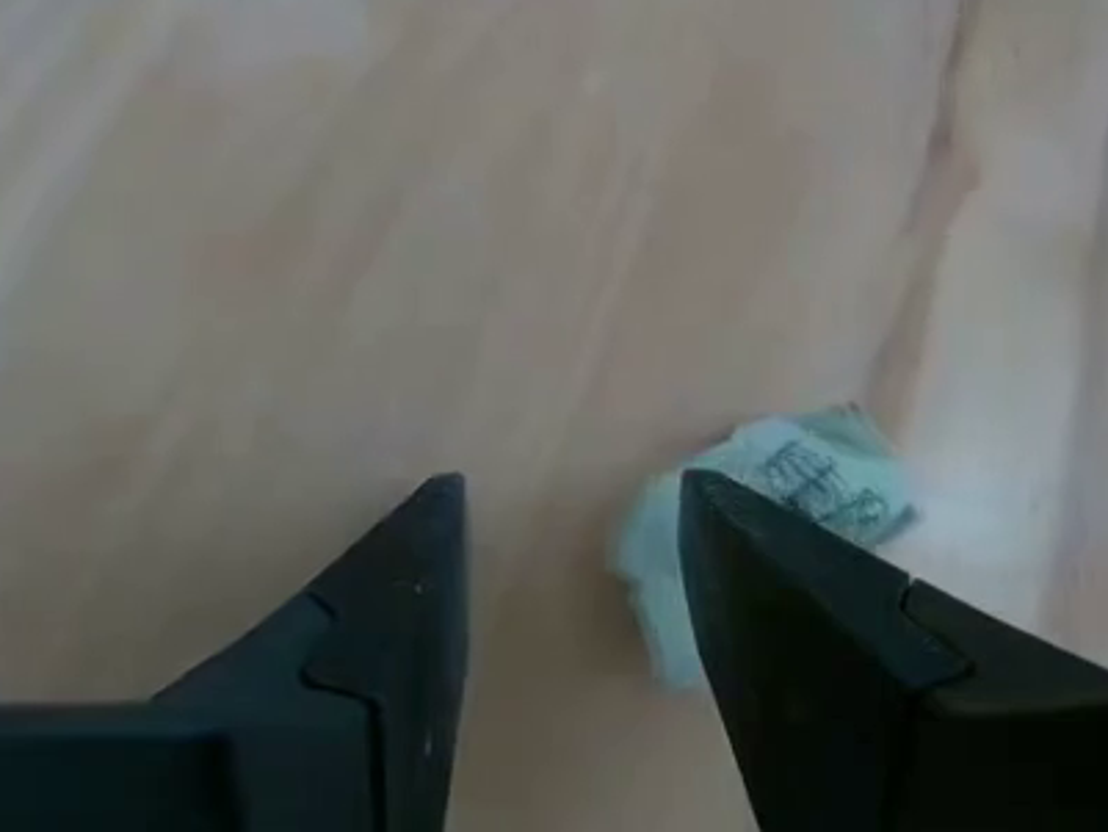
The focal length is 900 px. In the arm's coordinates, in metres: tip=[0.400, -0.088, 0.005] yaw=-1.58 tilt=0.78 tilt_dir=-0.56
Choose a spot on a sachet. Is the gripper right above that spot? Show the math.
Sachet: at (656, 587)
Spot straight below the gripper: (546, 504)
Gap right in the image ≈ 0.015 m
Gap up in the image ≈ -0.010 m
Image right, in the arm's axes = (cos(yaw), sin(yaw)) = (cos(-1.58), sin(-1.58)) = (-0.009, -1.000)
Image up, in the arm's axes = (-sin(yaw), cos(yaw)) = (1.000, -0.009)
Move = gap right × image right + gap up × image up = 0.015 × (-0.009, -1.000) + (-0.010) × (1.000, -0.009) = (-0.010, -0.015) m
New position = tip + move = (0.400, -0.088) + (-0.010, -0.015) = (0.390, -0.103) m
Length of the move = √((-0.010)² + (-0.015)²) = 0.018 m
Lined up (within 0.02 m)? 0.018 < 0.02, so yes
